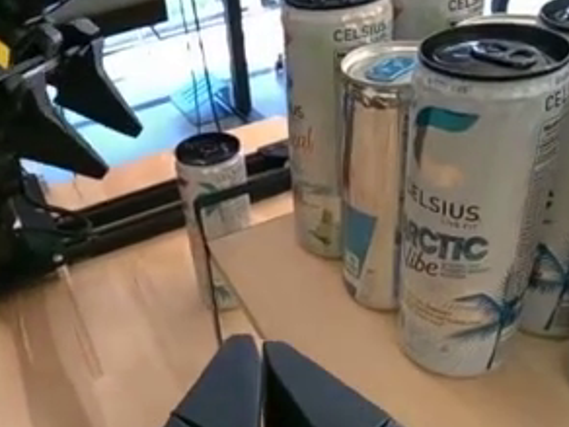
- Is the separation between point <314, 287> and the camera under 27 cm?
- No
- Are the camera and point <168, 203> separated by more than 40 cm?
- Yes
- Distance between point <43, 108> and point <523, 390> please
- Approx. 31.4 cm
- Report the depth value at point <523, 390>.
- Approx. 31.1 cm
